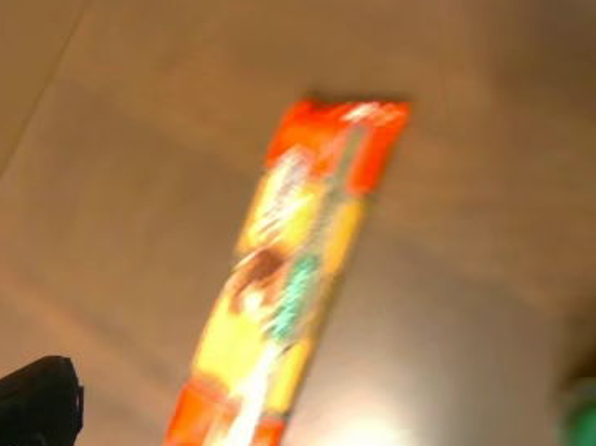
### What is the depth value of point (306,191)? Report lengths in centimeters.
41.4

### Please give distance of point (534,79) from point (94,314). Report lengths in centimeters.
42.9

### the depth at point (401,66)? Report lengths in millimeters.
436

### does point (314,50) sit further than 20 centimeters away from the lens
yes

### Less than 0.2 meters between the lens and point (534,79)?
no

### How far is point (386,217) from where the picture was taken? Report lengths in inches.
16.8

